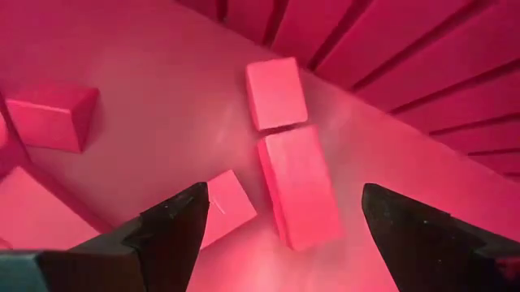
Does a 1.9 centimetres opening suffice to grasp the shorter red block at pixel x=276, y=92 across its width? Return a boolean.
false
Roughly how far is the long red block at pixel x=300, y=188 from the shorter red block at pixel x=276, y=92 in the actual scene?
5.7 centimetres
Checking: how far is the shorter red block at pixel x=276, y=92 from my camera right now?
15.4 centimetres
